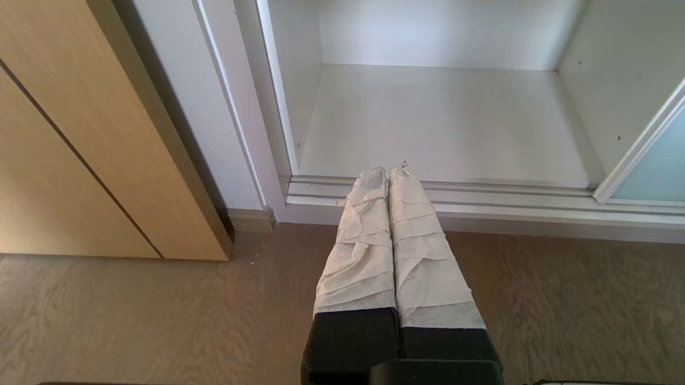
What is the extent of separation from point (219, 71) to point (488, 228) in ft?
2.166

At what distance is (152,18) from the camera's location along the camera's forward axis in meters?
0.487

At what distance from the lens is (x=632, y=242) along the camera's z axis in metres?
0.852

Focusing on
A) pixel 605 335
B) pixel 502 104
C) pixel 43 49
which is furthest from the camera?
pixel 502 104

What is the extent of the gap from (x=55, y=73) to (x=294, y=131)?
0.460 metres

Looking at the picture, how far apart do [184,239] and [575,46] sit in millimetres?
1139

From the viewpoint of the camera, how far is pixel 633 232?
2.741ft

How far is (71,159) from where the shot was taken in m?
0.561

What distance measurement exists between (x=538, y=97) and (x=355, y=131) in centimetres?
54.5

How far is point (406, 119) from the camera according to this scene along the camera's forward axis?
1026mm

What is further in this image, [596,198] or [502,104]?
[502,104]

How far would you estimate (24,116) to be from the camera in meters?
0.497

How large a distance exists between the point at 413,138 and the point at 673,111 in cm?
51.7

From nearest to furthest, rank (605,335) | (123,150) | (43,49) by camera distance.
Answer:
(43,49), (123,150), (605,335)

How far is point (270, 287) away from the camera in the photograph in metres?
0.792

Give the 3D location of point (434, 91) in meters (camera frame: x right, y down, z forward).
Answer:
(0.268, -0.296, 1.105)

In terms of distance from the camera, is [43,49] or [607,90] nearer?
[43,49]

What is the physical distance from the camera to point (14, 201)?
2.196 feet

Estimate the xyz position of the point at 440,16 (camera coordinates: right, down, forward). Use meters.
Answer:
(0.278, -0.497, 1.066)

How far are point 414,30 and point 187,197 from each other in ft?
2.705

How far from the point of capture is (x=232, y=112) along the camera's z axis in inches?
24.34

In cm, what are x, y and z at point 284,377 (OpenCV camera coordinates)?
(-10.6, 34.0, 68.6)

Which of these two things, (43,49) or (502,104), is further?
(502,104)
